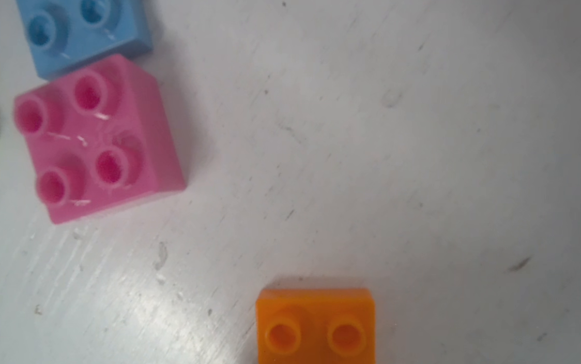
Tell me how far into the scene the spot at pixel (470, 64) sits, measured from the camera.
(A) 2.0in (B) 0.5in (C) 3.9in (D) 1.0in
(C) 3.9in
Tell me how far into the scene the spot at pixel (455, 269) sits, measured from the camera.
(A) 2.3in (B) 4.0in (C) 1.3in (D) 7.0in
(B) 4.0in
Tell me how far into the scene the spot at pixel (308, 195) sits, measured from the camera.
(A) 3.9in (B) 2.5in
(A) 3.9in
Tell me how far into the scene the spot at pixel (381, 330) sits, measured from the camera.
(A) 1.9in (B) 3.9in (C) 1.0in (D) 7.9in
(B) 3.9in
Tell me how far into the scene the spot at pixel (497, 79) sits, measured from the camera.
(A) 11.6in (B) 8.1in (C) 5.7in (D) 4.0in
(D) 4.0in
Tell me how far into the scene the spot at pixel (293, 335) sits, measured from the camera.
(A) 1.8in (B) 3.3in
(B) 3.3in
